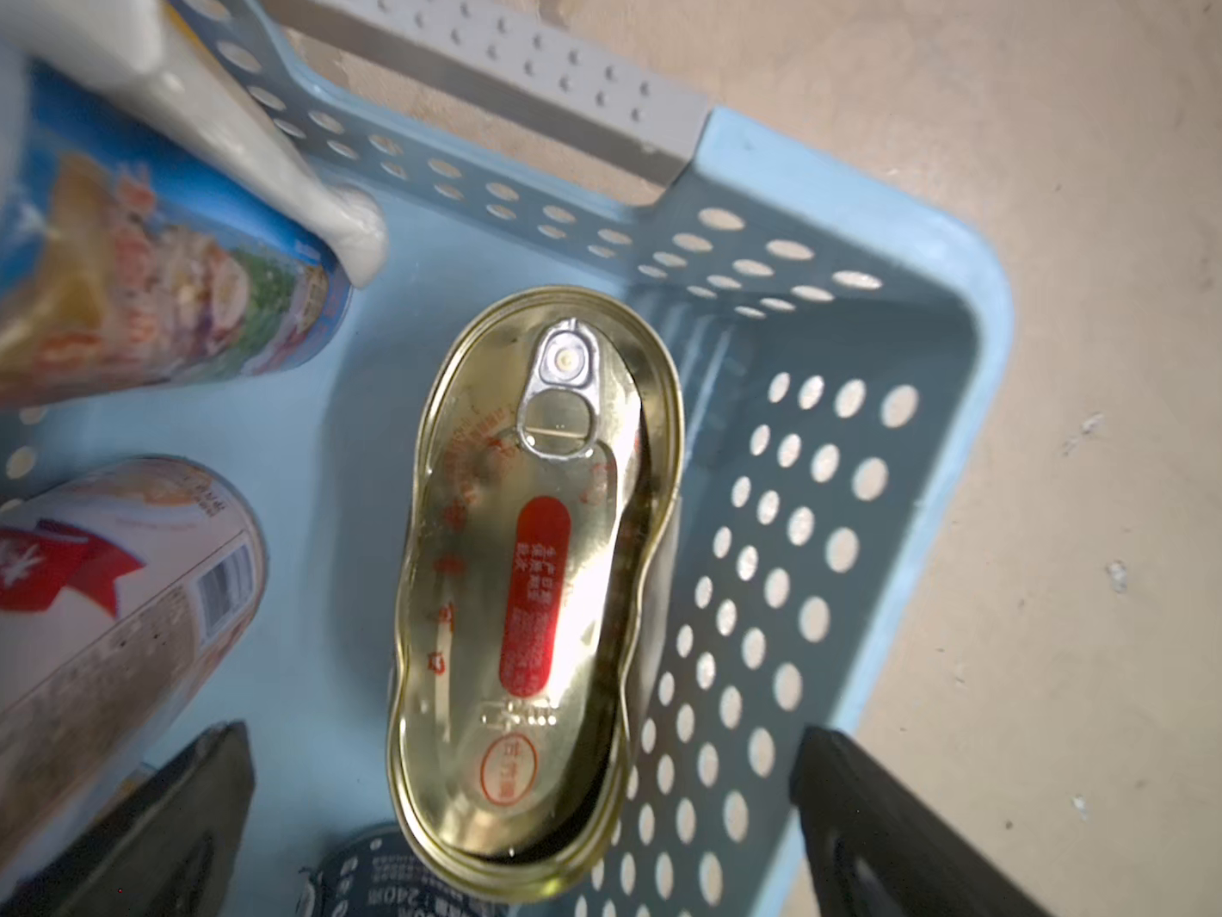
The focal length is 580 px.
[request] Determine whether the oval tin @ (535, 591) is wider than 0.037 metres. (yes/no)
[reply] yes
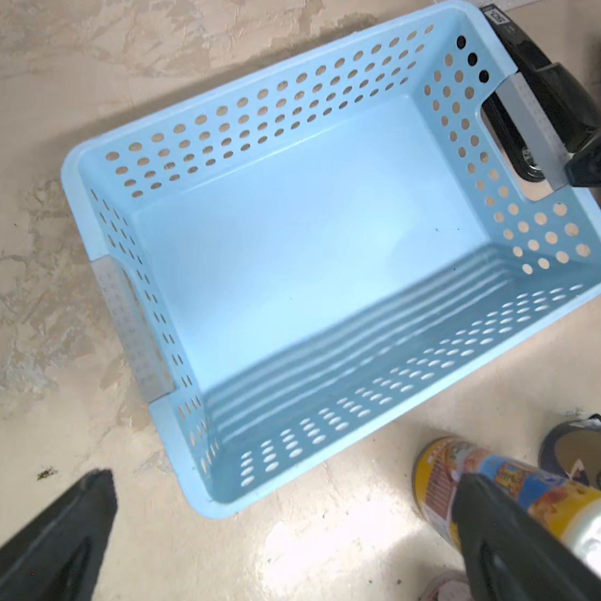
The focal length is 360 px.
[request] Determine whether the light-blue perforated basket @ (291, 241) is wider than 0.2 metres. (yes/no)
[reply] yes
